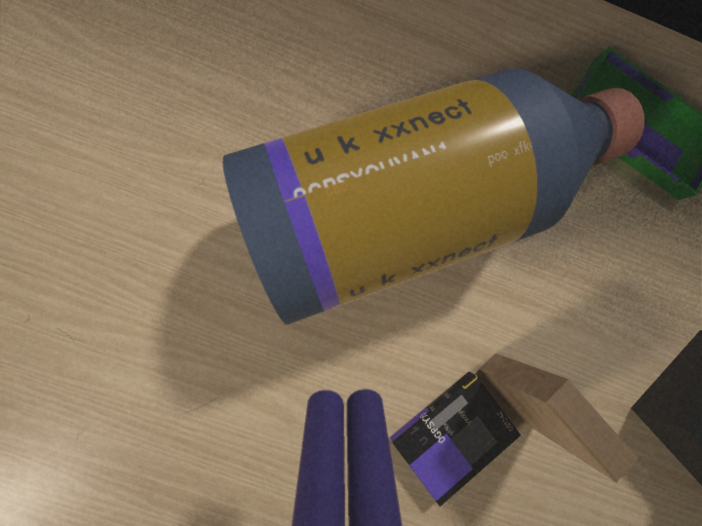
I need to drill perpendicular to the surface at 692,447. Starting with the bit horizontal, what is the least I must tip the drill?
About 0 deg
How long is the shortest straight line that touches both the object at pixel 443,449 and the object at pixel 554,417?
About 0.005 m
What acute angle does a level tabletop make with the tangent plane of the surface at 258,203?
About 10 deg
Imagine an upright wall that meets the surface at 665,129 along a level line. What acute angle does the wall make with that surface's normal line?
About 0 deg
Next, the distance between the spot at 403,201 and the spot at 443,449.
About 0.122 m
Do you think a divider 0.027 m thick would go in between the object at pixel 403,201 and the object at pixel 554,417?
Yes
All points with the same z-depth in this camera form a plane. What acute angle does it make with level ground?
About 7 deg
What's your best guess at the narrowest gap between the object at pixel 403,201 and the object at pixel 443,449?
About 0.059 m
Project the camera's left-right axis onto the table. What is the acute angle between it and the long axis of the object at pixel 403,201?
About 20 deg
